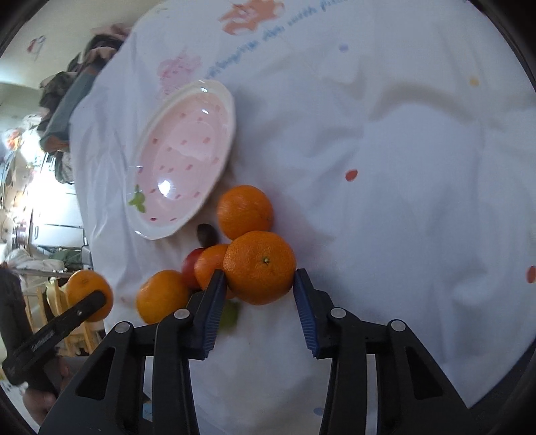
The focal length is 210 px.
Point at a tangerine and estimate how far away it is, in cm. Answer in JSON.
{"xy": [260, 266], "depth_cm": 11.7}
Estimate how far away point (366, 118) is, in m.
0.127
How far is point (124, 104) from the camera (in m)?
0.345
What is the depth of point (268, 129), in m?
0.169
